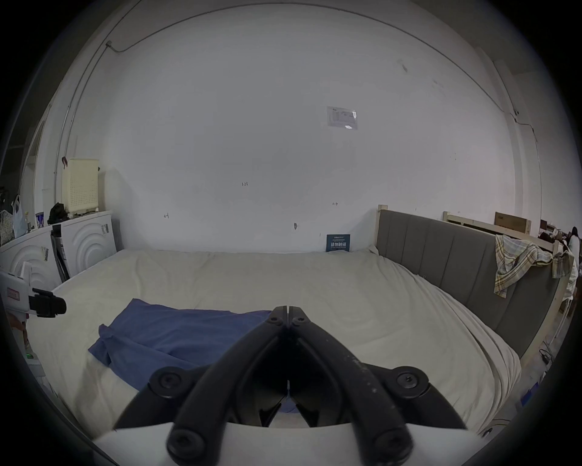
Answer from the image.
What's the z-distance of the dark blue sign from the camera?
about 47.2 inches
